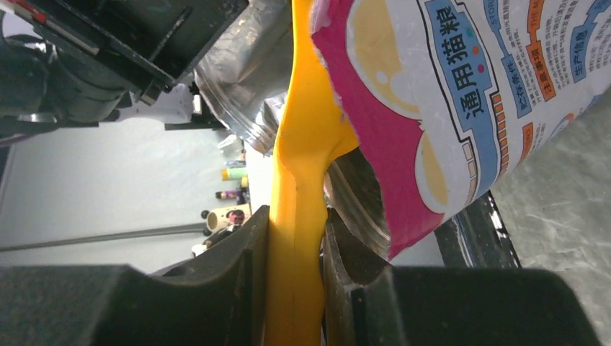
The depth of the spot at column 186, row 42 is 21 centimetres.
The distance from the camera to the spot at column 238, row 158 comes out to 277 centimetres.
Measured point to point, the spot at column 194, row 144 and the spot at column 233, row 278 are 295 centimetres apart.
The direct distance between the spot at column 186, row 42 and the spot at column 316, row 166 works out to 15 centimetres.
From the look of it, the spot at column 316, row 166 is 13 centimetres from the camera.
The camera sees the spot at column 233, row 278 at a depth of 7 centimetres.
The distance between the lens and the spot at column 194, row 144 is 282 centimetres.
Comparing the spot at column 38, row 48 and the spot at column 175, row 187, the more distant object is the spot at column 175, row 187.
